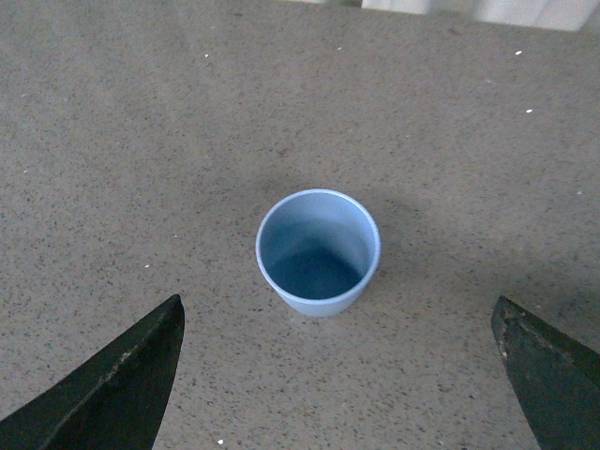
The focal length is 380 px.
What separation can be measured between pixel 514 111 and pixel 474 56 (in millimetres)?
95

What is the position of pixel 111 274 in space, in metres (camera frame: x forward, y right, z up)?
(0.346, -0.175, -0.041)

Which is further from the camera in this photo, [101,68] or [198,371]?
[101,68]

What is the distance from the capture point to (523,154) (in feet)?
1.241

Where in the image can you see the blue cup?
[319, 250]

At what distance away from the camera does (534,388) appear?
0.084 meters

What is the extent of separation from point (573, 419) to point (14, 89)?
62.5cm

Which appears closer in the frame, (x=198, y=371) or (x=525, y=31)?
(x=198, y=371)

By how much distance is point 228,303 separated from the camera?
0.325 m

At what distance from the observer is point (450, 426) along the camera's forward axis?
26.9 centimetres

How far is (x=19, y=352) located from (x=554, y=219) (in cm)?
48.7

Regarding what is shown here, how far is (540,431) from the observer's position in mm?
83

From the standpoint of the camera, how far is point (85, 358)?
1.013 ft

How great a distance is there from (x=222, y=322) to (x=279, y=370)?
0.208ft

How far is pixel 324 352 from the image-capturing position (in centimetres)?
30.0

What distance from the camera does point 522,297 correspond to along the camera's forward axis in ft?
1.018

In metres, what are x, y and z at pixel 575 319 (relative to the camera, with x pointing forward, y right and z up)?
(0.299, 0.222, -0.072)

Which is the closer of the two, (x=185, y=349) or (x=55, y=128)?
(x=185, y=349)
